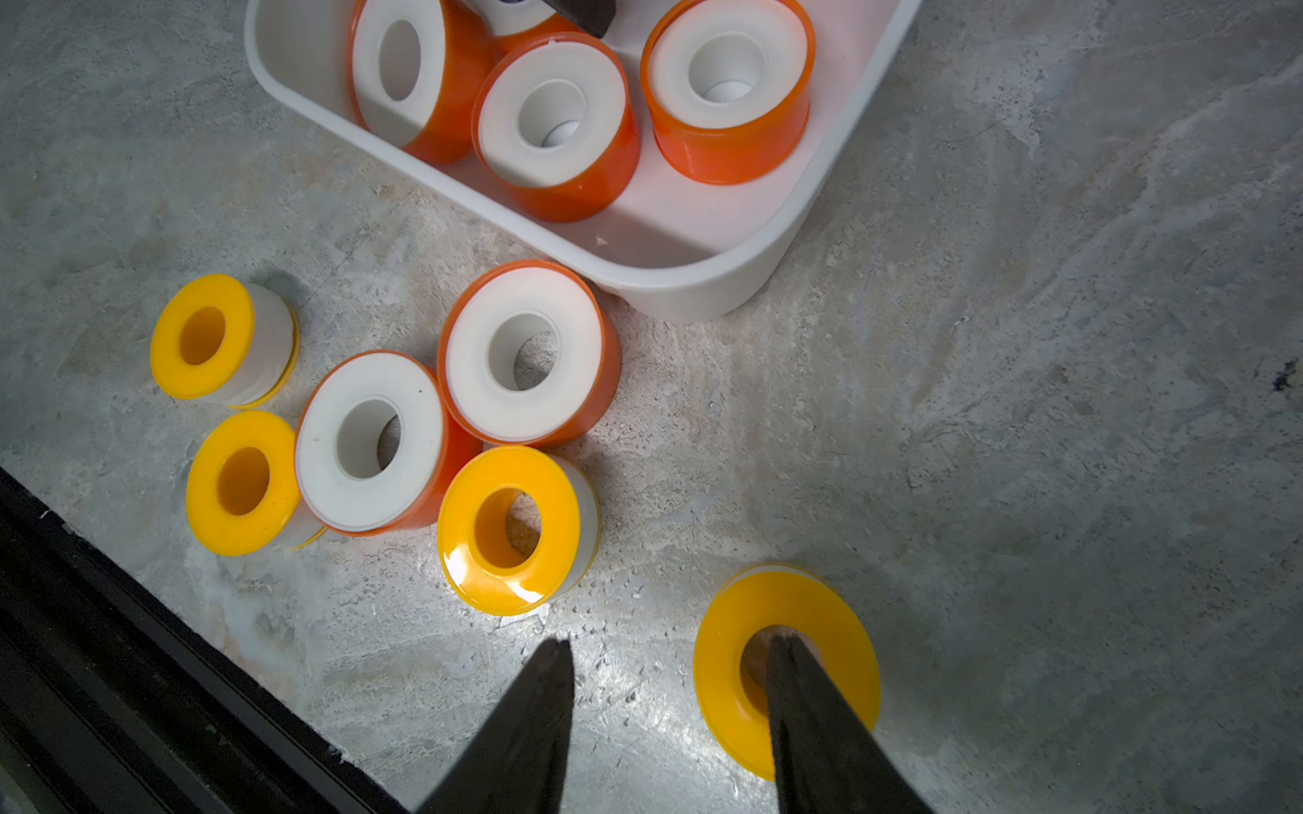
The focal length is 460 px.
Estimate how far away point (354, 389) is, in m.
0.191
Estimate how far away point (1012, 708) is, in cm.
15.1
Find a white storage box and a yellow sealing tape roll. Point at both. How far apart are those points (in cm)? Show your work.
White storage box: pixel (685, 247), depth: about 19.9 cm
Yellow sealing tape roll: pixel (246, 510), depth: about 20.1 cm
Difference in the image plane: about 22.1 cm
Depth difference = 20.1 - 19.9 = 0.2 cm
Straight-line distance = sqrt(difference in the image plane^2 + depth difference^2) = sqrt(22.1^2 + 0.2^2) = 22.1 cm
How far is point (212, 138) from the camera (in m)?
0.268
